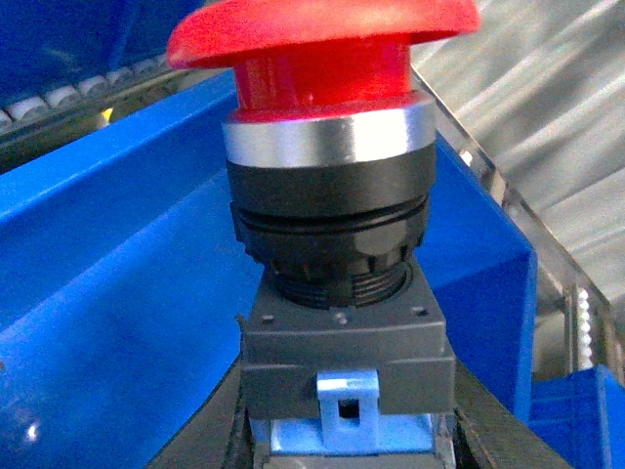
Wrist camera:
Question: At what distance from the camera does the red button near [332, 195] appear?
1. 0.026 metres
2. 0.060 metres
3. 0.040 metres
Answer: 2

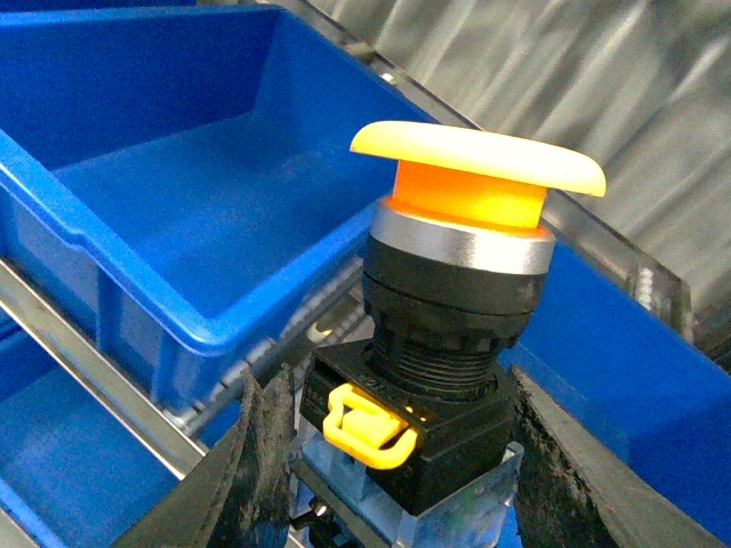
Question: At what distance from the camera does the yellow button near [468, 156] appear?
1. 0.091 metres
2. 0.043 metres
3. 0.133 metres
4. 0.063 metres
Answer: 4

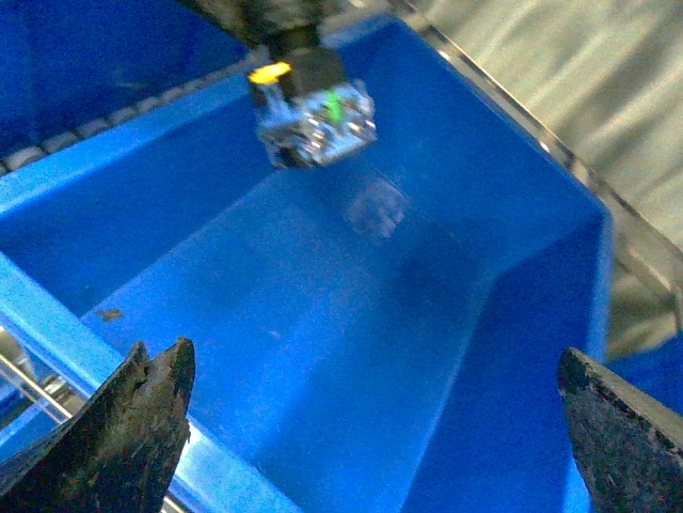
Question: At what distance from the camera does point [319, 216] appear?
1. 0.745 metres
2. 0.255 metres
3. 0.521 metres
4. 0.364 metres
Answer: 3

